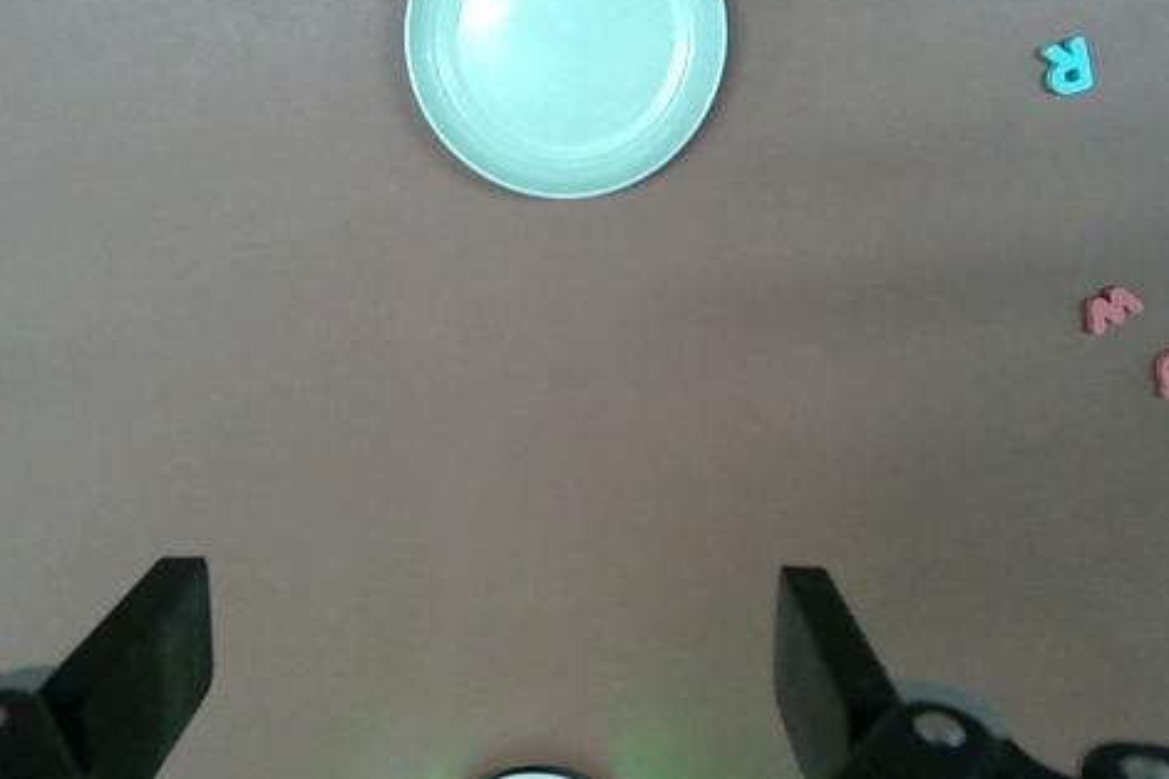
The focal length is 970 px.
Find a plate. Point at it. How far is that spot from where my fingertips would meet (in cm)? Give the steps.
Where the fingertips would meet: at (495, 614), depth ≈ 16.4 cm
Plate: at (567, 3), depth ≈ 61.1 cm
Forward = object depth − fingertip depth = 61.1 − 16.4 = 44.7 cm
Right of the fingertips ≈ 1.7 cm
Down from the fingertips ≈ -21.9 cm
Total distance = √(forward² + right² + down²) = √(44.7² + 1.7² + (-21.9)²) = 49.8 cm
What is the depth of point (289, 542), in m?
0.696
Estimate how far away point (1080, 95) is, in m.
0.624
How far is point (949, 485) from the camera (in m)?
0.681
